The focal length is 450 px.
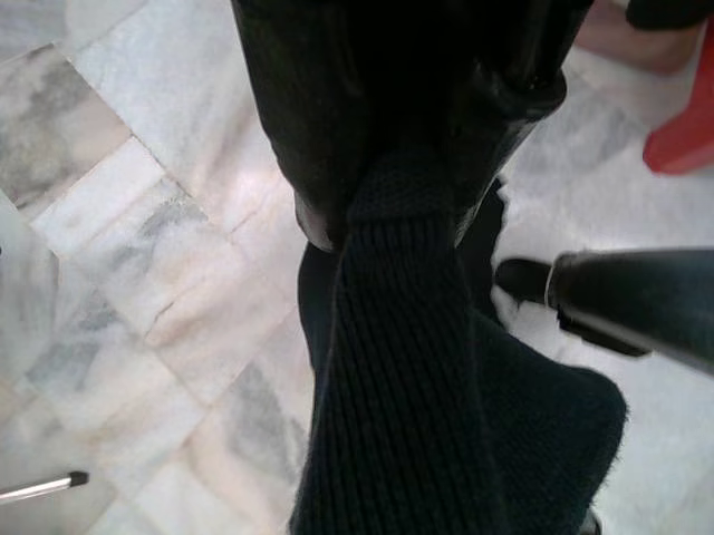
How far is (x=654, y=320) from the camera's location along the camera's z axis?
274mm

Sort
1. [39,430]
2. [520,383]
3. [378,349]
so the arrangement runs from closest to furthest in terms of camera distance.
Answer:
[378,349], [520,383], [39,430]

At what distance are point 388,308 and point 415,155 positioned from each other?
2.2 cm

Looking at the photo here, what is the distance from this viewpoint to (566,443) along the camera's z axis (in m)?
0.091

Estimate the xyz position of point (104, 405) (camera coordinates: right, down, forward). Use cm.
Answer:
(-41.9, 23.2, 73.1)

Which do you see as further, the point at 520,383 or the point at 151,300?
the point at 151,300

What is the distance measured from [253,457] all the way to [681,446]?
709 mm

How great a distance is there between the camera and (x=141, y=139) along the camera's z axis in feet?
2.460

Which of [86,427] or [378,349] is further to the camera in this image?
[86,427]

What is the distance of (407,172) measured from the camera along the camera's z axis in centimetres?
6.1

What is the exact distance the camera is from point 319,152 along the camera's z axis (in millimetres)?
61

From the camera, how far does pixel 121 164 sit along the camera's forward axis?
743 millimetres

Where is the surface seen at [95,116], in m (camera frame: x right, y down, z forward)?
(-0.459, -0.254, 0.772)

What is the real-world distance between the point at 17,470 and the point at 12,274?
315mm

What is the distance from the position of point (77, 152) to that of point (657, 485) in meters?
1.130

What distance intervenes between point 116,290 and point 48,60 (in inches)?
16.52

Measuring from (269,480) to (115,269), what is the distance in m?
0.432

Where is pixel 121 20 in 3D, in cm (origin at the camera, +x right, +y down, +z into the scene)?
(-41.2, -41.7, 76.7)

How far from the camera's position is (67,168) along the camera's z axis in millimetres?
760

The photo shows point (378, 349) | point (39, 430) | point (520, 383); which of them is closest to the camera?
point (378, 349)

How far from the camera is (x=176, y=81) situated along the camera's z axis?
76.3 centimetres

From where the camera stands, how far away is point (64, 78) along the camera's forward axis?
2.534 feet

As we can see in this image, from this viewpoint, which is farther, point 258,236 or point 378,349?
point 258,236
